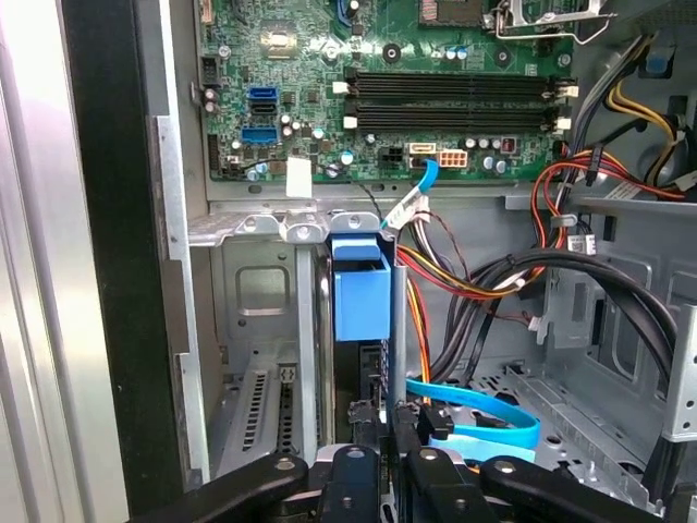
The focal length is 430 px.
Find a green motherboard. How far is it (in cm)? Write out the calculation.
Location: (291, 68)
Endpoints: (202, 90), (553, 90)
Size in the image = 553 - 202 = 351 px
True size ~ 23.2 cm
Depth = focal length * true size / size in the image = 430 * 23.2 / 351 = 28.4 cm
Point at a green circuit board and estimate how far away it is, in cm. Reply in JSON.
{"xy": [289, 46], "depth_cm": 27.4}
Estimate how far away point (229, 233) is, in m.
0.152
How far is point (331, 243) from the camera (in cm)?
16.1
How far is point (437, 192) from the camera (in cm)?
31.4
